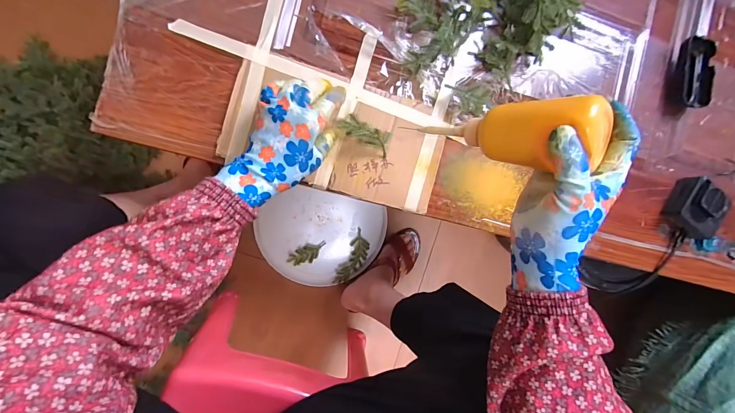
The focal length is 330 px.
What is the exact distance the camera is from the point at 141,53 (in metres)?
0.409

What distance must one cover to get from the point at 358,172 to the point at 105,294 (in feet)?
0.964

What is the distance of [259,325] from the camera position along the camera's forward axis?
2.578 ft

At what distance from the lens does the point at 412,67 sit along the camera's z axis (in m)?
0.455

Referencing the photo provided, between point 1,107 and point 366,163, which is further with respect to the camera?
point 1,107

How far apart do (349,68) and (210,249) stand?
29.7cm

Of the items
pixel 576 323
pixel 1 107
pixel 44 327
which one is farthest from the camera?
pixel 1 107

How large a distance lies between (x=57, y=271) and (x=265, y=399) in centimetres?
33.7

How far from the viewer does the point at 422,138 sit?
0.462 metres

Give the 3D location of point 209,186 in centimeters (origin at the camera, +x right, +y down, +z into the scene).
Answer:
(-15.8, -2.0, 32.9)

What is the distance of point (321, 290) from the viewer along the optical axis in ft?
2.635

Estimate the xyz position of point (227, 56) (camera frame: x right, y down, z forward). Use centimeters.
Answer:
(-18.1, -19.3, 42.4)

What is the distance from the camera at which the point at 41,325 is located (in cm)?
22.6

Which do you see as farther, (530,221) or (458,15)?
(458,15)

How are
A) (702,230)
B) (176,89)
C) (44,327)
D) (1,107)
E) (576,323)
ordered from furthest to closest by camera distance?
1. (1,107)
2. (702,230)
3. (176,89)
4. (576,323)
5. (44,327)

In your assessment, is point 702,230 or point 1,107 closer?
point 702,230

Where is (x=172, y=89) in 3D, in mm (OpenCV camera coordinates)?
(-250, -150, 422)

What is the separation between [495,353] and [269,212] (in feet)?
1.869

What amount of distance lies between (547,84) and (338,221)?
0.491 m

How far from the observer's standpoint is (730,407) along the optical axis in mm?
515

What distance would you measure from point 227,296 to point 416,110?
0.570m

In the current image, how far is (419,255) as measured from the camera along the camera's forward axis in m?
0.821

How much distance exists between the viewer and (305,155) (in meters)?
0.357
